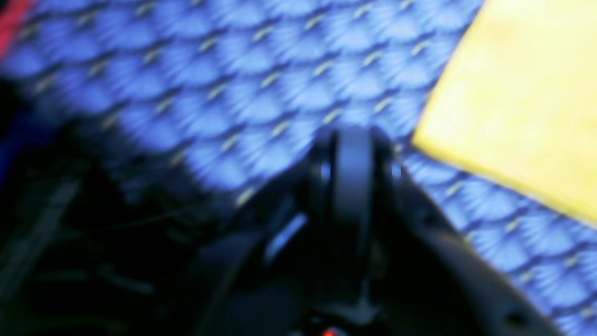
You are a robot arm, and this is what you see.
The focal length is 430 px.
Report the depth value at the spot at pixel (586, 42).
(1) 24 cm (2) 8 cm (3) 14 cm
1

How far into the scene is the spot at pixel (248, 21), counting from the camera?
(1) 80 cm (2) 44 cm (3) 24 cm
3

Estimate depth: the spot at pixel (497, 195).
(1) 23 cm (2) 11 cm
1

Find the depth of the spot at pixel (163, 39).
(1) 24 cm (2) 7 cm (3) 13 cm
1

So how far away from us is the spot at pixel (56, 82) in this picture?
(1) 12 cm (2) 3 cm (3) 23 cm (4) 6 cm
3

